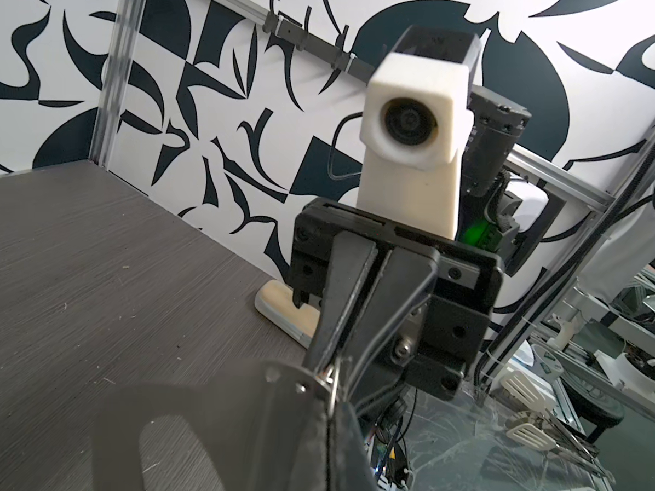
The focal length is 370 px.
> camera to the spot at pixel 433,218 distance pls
17 centimeters
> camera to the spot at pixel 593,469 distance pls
75 centimeters
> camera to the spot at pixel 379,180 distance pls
17 centimeters
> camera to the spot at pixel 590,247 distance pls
67 centimeters
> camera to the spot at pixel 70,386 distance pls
45 centimeters
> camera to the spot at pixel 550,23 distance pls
60 centimeters
